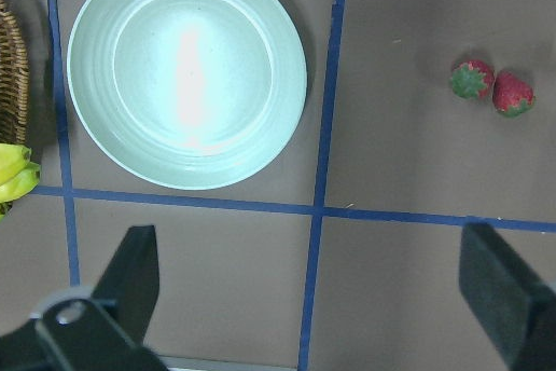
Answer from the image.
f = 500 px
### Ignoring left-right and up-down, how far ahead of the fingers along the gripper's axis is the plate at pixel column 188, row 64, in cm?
27.4

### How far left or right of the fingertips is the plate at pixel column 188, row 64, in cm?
left: 8.8

